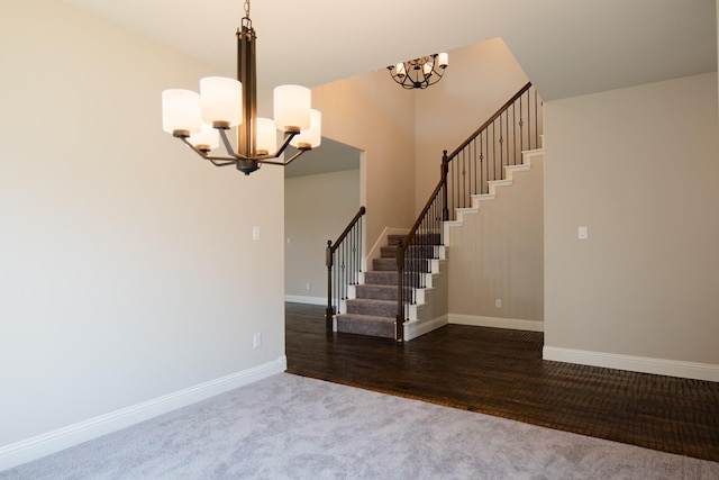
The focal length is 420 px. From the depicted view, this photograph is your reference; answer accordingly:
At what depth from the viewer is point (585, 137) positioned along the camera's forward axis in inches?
154

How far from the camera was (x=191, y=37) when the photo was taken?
2807 mm

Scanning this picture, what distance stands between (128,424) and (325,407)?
49.0 inches

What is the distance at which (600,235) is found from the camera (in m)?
3.82

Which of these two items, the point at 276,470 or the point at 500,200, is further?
the point at 500,200

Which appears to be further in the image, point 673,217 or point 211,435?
point 673,217

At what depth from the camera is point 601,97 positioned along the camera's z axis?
3834 millimetres

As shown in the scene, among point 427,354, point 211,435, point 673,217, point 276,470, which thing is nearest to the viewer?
point 276,470

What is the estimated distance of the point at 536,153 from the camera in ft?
17.7

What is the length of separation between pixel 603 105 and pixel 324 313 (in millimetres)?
4749

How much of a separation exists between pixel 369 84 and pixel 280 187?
122 inches

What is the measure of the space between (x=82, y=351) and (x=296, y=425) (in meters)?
1.33

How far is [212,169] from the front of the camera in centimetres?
321

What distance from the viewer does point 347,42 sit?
2867mm

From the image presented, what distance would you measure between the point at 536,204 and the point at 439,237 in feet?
4.88

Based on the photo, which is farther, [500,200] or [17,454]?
[500,200]

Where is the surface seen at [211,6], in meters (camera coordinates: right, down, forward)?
(-0.85, -1.35, 2.41)

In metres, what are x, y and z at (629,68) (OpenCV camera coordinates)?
(2.12, -1.35, 3.29)

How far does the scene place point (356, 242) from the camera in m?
6.40

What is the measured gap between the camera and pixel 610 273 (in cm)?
378

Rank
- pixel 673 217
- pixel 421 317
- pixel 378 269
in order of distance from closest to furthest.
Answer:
pixel 673 217 → pixel 421 317 → pixel 378 269

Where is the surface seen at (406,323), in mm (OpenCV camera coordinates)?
(559, 997, 5023)

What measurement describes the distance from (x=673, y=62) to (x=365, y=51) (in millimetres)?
2352
